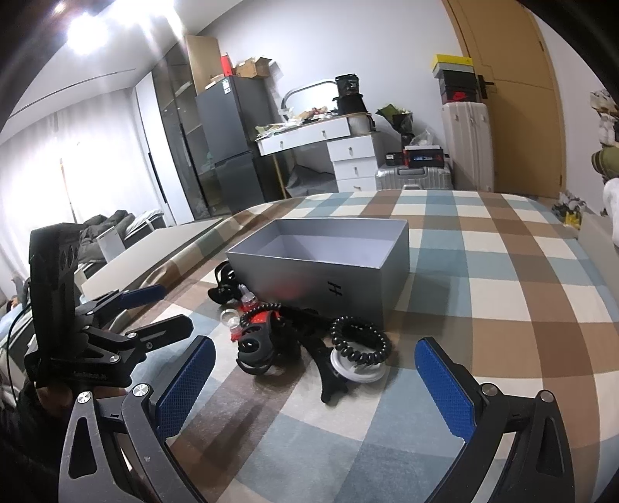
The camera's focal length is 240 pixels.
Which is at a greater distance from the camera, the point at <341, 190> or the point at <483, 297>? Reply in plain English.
Looks like the point at <341, 190>.
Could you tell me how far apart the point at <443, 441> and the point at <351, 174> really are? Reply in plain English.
About 68.6 inches, straight-line.
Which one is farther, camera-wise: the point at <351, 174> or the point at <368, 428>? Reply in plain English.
My answer is the point at <351, 174>.
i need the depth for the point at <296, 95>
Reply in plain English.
Roughly 68.6 inches.
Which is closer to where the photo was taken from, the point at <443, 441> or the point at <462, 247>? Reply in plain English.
The point at <443, 441>, it seems.
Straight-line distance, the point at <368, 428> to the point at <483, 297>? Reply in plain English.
Roughly 6.5 inches.
